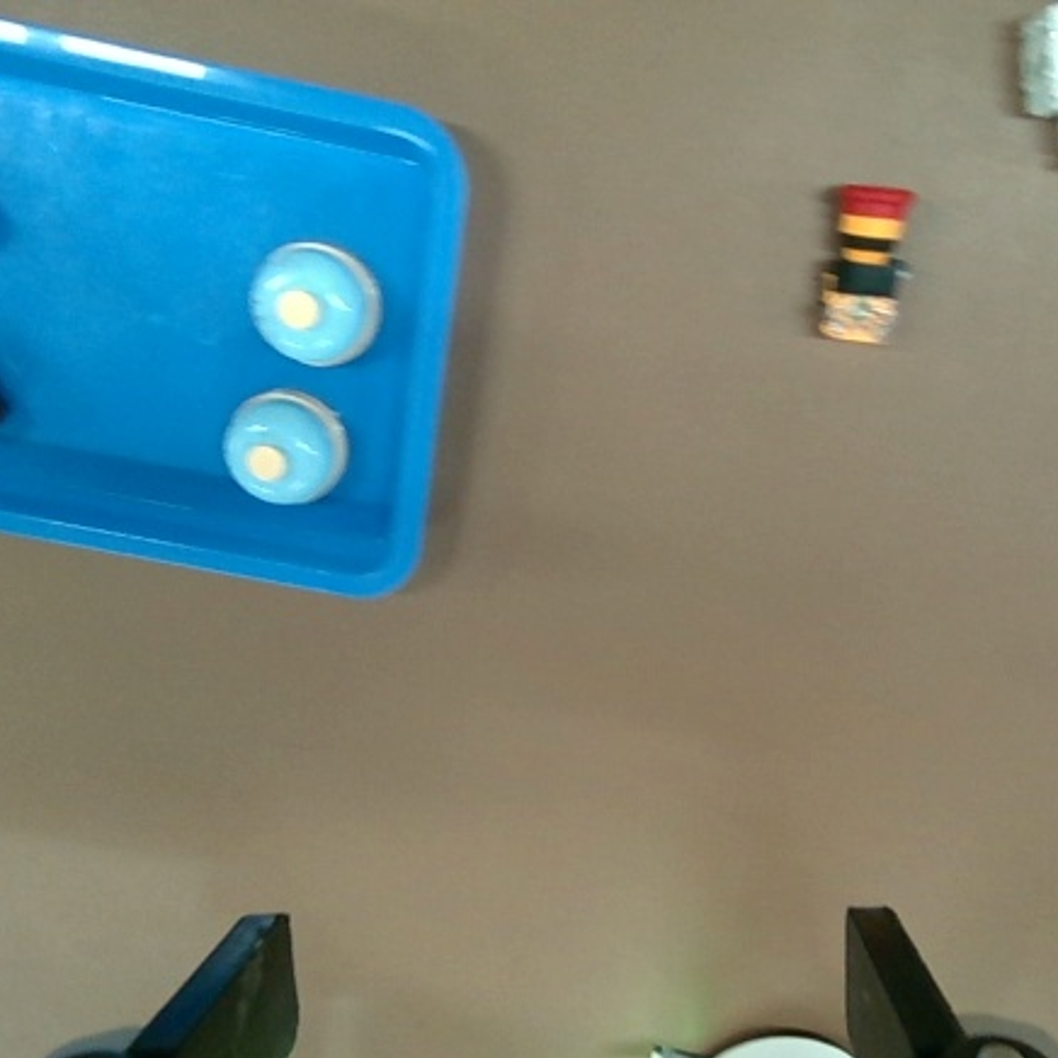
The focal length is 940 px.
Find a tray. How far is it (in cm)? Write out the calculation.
Location: (137, 180)
Edges: (86, 544), (175, 60)
Apparent size = sqrt((175 - 86)^2 + (544 - 60)^2) = 492 px
Real size ≈ 26.6 cm
Distance from the camera = focal length * real size / apparent size = 940 * 26.6 / 492 = 50.8 cm
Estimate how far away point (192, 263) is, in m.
0.511
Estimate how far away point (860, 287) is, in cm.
48.4
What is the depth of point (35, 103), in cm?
48.5
